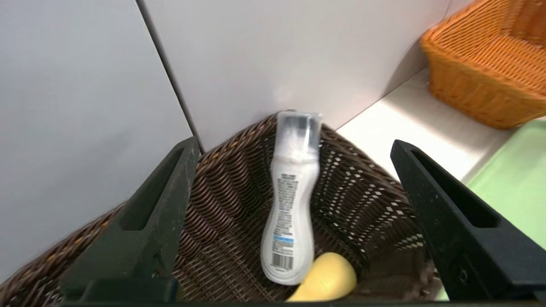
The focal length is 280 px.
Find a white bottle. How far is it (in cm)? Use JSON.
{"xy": [290, 213], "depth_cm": 24.6}
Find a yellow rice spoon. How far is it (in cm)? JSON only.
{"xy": [330, 277], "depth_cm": 26.4}
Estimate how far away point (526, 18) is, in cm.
47.8
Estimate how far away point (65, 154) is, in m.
0.185
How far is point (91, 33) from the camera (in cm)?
15.4
